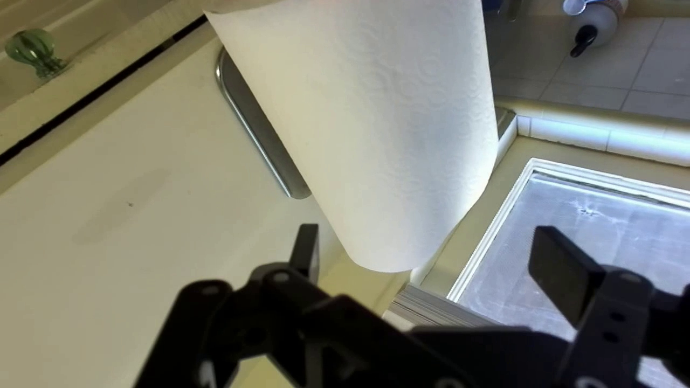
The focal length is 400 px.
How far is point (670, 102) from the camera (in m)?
0.526
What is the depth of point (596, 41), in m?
0.618
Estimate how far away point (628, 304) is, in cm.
9.6
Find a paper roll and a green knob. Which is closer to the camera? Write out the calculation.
Paper roll: at (365, 69), depth: about 25.2 cm
Green knob: at (29, 47), depth: about 27.7 cm
Compare the depths: 25.2 < 27.7
Closer to the camera: paper roll
